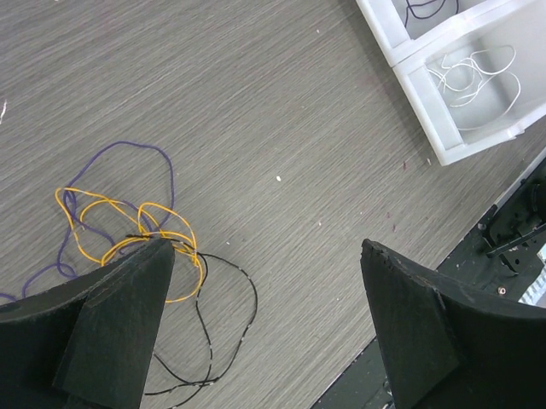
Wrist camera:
The white divided tray located at (508, 27) lies roughly 43.5 centimetres from the fingertips.
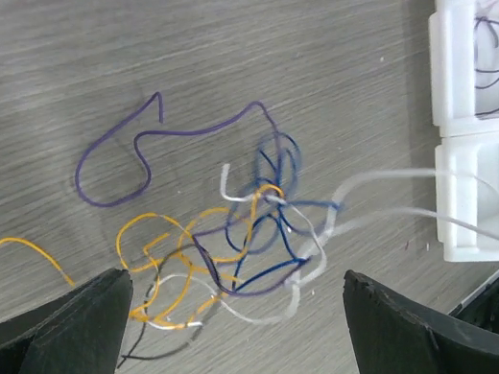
The white divided tray located at (456, 45) lies roughly 30.2 centimetres from the fingertips.
